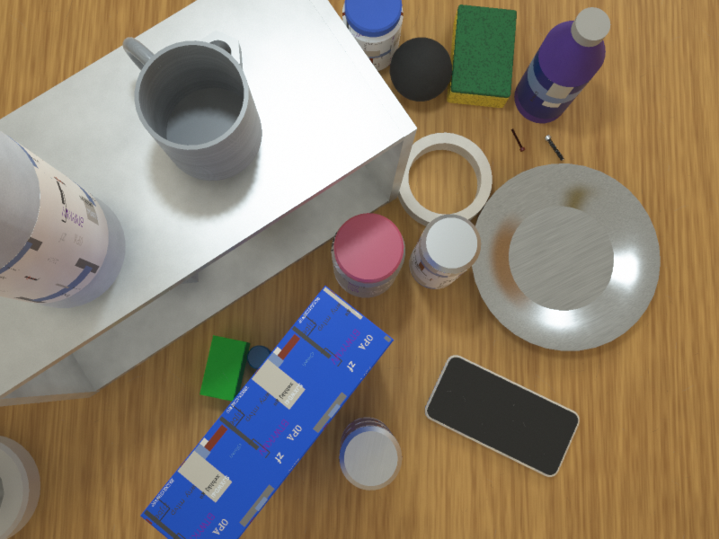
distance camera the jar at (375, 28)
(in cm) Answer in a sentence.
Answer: Along the camera's viewing axis, the jar at (375, 28) is 72 cm out.
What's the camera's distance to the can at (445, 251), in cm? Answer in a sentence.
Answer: From where the picture was taken, the can at (445, 251) is about 65 cm away.
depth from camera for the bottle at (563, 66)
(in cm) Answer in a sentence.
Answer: In camera coordinates, the bottle at (563, 66) has a depth of 68 cm.
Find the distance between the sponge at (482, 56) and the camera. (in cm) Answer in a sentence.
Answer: From the look of it, the sponge at (482, 56) is 78 cm from the camera.
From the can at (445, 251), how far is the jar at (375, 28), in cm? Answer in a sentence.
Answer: The Euclidean distance from the can at (445, 251) to the jar at (375, 28) measures 23 cm.
